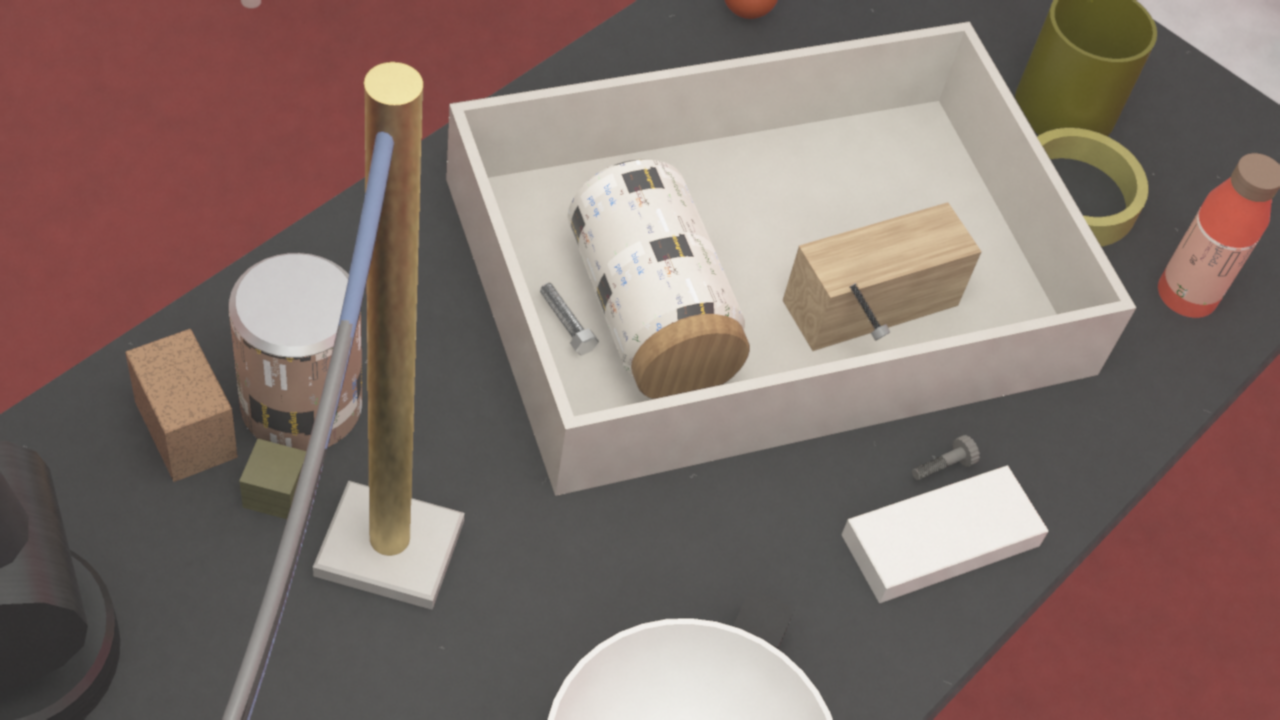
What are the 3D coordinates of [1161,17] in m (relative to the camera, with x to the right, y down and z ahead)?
(0.707, -0.464, 2.433)

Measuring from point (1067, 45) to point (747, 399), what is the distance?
0.383m

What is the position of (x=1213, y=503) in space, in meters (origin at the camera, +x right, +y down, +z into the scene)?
(0.724, 0.181, 2.266)

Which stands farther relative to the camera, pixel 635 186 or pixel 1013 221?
pixel 1013 221

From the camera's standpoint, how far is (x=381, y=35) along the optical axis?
2.564 m

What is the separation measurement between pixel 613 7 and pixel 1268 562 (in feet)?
3.947

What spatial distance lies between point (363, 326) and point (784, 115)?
34.5 centimetres

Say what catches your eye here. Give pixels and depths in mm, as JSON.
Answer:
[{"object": "box", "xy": [943, 533], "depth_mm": 1092}, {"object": "cube", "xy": [271, 478], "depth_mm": 1047}]

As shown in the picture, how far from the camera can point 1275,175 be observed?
1.148 meters

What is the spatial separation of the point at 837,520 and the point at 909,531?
0.047m

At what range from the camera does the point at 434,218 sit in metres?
1.212

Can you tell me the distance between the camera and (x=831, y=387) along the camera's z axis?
1.099 meters

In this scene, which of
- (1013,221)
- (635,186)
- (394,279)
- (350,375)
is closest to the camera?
(394,279)

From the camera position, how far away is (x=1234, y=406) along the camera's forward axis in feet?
7.740

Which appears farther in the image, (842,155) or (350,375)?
(842,155)

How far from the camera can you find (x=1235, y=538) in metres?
2.239

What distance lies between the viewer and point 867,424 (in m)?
1.154

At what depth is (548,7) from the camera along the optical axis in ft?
8.650
